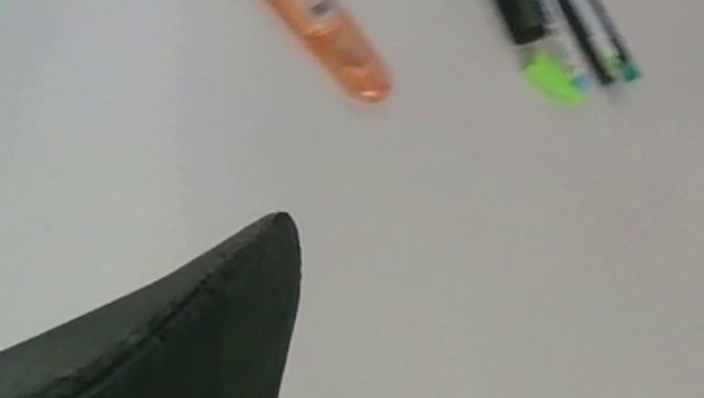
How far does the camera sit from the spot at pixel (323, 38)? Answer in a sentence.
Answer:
The depth of the spot at pixel (323, 38) is 38.0 cm.
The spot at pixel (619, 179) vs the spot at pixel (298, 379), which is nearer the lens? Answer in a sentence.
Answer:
Looking at the spot at pixel (619, 179) and the spot at pixel (298, 379), what sits nearer the lens is the spot at pixel (298, 379).
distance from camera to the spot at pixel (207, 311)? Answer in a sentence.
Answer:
The estimated depth of the spot at pixel (207, 311) from the camera is 11.5 cm.
